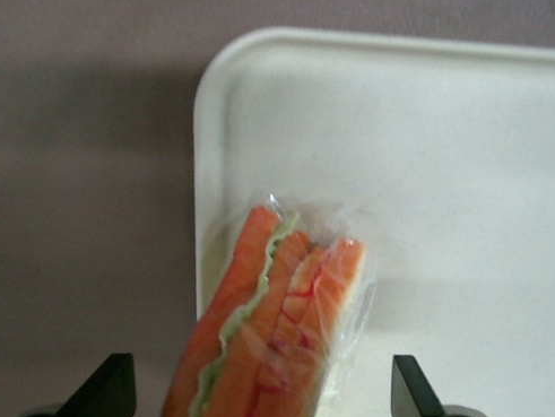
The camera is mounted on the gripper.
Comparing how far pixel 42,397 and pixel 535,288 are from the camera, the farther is pixel 42,397.
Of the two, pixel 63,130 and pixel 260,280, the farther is pixel 63,130.
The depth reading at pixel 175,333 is 21 centimeters.
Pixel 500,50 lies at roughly 17 centimeters from the camera.
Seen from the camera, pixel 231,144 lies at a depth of 18 centimeters.
